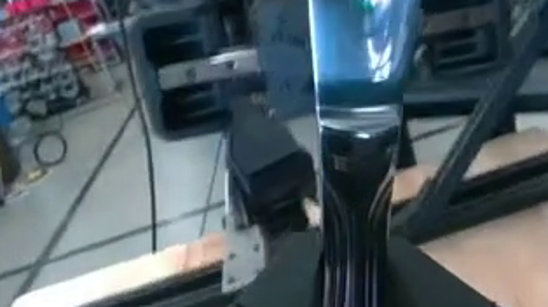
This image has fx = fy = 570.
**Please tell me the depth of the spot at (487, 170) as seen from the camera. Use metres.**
0.664 metres or so.

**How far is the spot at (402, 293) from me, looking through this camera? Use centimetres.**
Its depth is about 8.2 centimetres.

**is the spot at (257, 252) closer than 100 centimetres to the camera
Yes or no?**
Yes

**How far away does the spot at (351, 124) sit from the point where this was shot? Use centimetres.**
The spot at (351, 124) sits about 9.2 centimetres away.

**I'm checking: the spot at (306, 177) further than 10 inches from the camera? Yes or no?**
Yes

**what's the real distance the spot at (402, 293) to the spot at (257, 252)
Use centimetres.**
Estimated: 56.5 centimetres.

